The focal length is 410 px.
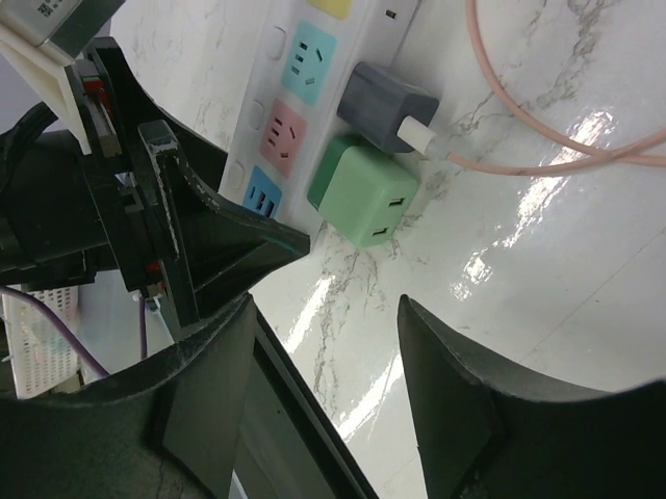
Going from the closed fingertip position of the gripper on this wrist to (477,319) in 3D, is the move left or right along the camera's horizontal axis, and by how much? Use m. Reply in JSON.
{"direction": "right", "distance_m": 0.068}

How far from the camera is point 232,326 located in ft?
0.37

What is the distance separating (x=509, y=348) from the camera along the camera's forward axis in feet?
0.57

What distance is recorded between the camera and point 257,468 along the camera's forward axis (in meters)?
0.34

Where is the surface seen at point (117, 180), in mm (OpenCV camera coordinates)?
(-91, -30, 172)

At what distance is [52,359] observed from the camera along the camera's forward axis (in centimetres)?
81.8

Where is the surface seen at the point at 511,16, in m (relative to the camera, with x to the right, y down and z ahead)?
(0.072, -0.093, 0.160)

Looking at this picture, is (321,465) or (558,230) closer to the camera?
(558,230)

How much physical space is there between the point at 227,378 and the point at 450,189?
5.16 inches

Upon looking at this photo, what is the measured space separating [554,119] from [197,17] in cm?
31.3

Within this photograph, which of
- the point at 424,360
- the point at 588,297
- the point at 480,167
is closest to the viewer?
the point at 424,360

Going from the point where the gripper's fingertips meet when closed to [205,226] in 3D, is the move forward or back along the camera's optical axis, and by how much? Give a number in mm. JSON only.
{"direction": "forward", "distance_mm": 35}

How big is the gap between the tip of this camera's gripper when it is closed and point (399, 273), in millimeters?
76

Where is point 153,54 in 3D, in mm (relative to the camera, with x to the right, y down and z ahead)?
(-184, -204, 419)

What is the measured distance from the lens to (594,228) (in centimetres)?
14.6

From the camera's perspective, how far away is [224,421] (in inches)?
4.11

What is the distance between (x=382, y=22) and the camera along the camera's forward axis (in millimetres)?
179

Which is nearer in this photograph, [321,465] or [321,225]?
[321,225]

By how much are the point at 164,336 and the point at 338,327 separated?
0.29m

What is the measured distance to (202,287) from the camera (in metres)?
0.20

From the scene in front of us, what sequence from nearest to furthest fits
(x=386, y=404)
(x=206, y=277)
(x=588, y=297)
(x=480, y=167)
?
(x=588, y=297) → (x=480, y=167) → (x=206, y=277) → (x=386, y=404)

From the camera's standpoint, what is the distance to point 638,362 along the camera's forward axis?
141 millimetres

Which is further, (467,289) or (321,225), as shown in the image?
(321,225)

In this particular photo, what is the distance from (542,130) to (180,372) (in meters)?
0.15

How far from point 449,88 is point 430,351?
0.430 ft

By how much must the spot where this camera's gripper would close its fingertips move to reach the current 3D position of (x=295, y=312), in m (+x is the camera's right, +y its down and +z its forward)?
(-0.023, 0.023, 0.136)

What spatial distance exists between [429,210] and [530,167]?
50 mm
